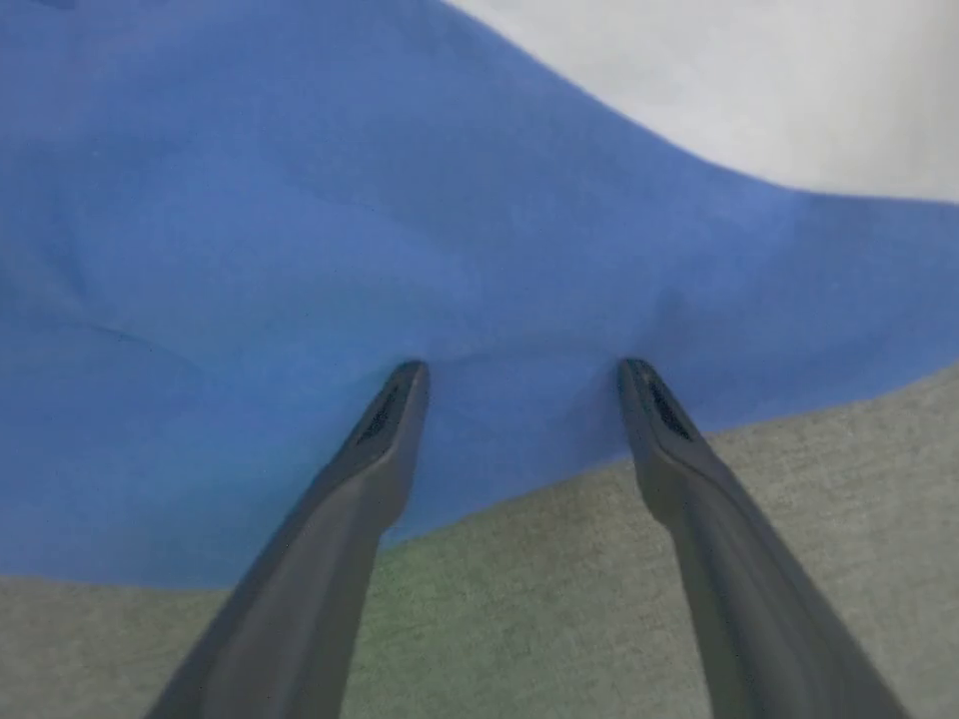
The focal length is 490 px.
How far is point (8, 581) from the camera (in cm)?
10.7
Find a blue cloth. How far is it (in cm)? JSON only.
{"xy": [224, 201], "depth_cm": 10.0}
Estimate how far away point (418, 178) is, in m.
0.10
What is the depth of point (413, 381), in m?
0.10
